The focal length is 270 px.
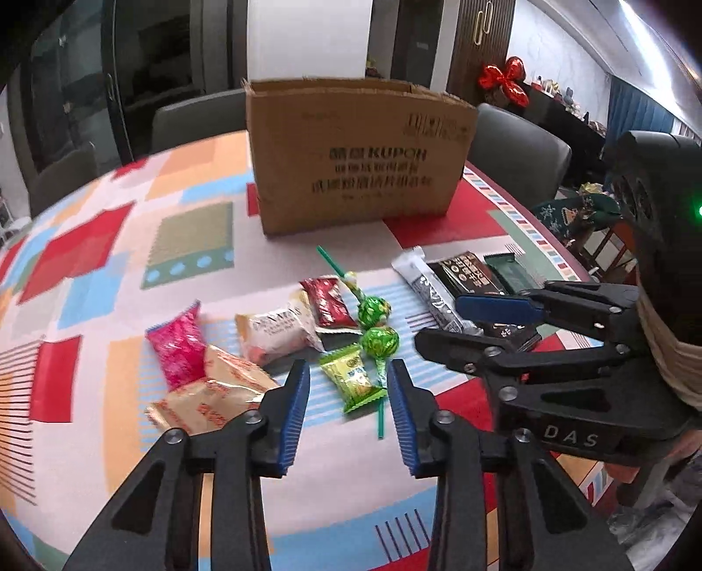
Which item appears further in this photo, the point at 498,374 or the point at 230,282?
the point at 230,282

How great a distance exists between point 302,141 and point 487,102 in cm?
280.4

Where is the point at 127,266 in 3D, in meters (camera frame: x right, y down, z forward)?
(-0.255, -0.038, 0.234)

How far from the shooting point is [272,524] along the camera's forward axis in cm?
11.5

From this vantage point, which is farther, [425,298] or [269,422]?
[425,298]

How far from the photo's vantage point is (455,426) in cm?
7.1

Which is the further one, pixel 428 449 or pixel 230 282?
pixel 230 282

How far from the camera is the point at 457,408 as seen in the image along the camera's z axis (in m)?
0.172

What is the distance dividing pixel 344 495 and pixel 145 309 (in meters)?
0.229

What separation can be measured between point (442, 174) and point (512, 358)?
24.6cm

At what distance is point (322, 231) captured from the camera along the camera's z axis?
281mm

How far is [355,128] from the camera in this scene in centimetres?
20.0

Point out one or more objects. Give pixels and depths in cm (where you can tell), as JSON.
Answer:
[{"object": "cardboard box", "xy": [355, 153], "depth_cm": 22.2}, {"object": "red packet", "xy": [328, 303], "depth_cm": 20.0}, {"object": "small green candy", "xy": [353, 380], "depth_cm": 16.8}, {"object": "gold packet", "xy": [215, 395], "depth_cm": 13.1}, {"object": "pink packet", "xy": [177, 347], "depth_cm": 15.6}, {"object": "desk", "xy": [87, 272]}]

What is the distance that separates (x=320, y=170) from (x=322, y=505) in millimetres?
261

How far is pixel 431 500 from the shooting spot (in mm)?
130

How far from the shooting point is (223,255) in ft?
0.825

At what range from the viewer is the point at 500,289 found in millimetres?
229

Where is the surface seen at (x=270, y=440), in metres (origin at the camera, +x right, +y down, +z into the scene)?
(-0.024, 0.043, 0.072)
